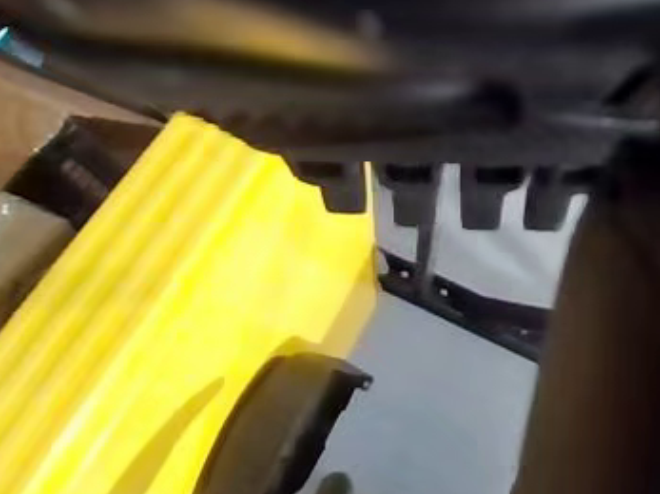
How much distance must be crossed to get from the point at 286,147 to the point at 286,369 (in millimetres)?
334

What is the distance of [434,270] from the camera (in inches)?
26.96

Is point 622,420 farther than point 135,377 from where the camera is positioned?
No

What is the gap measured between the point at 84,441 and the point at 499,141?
212 millimetres

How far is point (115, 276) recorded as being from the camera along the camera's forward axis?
0.24 m

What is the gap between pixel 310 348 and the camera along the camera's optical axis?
505mm

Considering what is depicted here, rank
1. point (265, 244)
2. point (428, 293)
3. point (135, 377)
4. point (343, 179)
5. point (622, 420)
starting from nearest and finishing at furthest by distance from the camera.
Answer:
point (622, 420) → point (343, 179) → point (135, 377) → point (265, 244) → point (428, 293)

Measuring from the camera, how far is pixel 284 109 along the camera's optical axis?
0.06 metres

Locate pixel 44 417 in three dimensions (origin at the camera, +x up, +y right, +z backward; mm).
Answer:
(-62, -100, -224)

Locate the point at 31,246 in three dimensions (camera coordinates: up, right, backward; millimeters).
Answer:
(-1, -168, -368)

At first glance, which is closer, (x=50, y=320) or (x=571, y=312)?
(x=571, y=312)

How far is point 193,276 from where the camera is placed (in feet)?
0.79

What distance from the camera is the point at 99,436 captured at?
22.6 cm

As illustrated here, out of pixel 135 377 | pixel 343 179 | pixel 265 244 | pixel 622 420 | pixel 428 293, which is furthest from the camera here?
pixel 428 293

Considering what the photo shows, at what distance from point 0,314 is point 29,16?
0.33 metres

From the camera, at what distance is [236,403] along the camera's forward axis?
0.38 m

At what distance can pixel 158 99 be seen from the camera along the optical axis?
66 mm

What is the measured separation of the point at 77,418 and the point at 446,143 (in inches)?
7.93

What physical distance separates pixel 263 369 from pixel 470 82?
1.179 ft

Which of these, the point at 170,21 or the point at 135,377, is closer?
the point at 170,21

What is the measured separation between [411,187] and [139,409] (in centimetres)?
18.5

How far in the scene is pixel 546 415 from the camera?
56mm

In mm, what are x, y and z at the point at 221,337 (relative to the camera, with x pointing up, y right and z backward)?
(-46, -53, -299)
